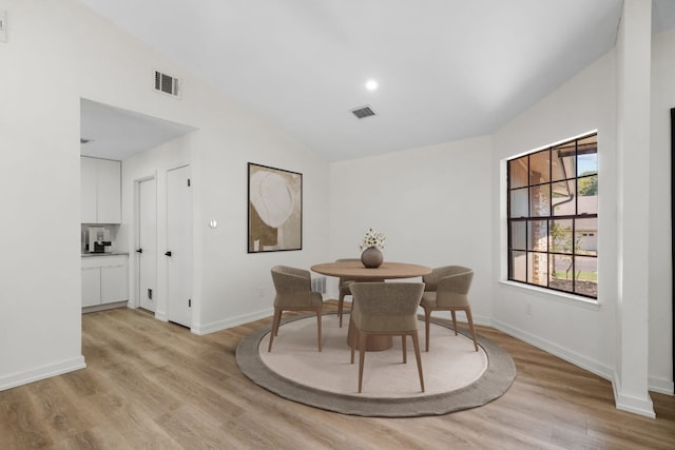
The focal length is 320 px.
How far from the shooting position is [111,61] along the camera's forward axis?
3055mm

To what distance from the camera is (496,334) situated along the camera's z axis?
12.3 ft

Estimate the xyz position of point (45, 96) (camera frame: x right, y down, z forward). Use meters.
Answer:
(-2.42, -1.07, 2.70)

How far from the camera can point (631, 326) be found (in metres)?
2.21

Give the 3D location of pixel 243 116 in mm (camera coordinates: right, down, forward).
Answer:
(-1236, -1422, 4246)

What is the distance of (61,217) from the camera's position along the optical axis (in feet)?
9.14

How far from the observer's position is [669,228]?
243cm

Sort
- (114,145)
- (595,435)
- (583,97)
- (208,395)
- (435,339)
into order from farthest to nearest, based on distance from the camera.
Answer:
1. (114,145)
2. (435,339)
3. (583,97)
4. (208,395)
5. (595,435)

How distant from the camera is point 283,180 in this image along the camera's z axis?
4.80m

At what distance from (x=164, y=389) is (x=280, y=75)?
318 centimetres

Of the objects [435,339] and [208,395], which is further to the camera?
[435,339]

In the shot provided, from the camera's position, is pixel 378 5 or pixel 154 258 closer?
pixel 378 5

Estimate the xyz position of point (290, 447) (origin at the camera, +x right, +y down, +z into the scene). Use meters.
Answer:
(-0.27, 1.26, 1.83)

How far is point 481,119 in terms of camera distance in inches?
150

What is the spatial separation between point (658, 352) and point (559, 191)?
1605 millimetres

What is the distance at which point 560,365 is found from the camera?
292 centimetres

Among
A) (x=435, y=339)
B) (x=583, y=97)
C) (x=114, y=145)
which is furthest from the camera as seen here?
(x=114, y=145)

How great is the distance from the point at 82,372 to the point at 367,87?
3809 millimetres

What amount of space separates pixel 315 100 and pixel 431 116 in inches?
55.7

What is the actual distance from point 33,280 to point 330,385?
100 inches

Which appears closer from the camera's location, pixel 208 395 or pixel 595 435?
pixel 595 435

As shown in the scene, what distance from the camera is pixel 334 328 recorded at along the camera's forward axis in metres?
3.94

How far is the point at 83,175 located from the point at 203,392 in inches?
167
